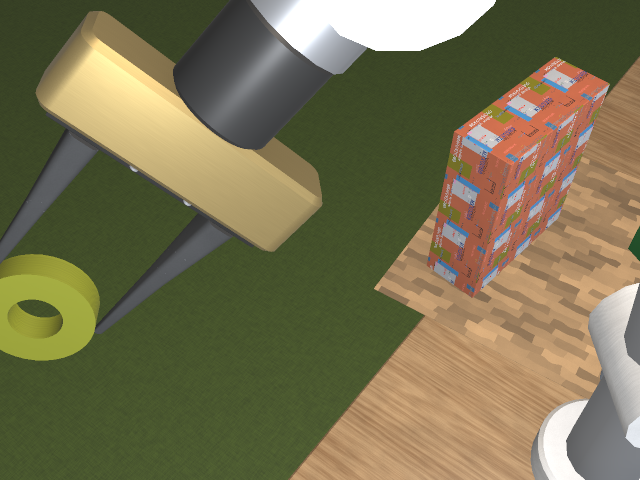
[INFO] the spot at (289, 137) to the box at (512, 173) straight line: 1.346 m.
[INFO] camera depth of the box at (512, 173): 0.677 m.
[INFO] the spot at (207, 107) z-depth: 0.357 m.
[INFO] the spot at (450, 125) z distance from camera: 2.029 m.
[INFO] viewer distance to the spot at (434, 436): 0.702 m.
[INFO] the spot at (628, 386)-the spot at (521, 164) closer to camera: The spot at (628, 386).
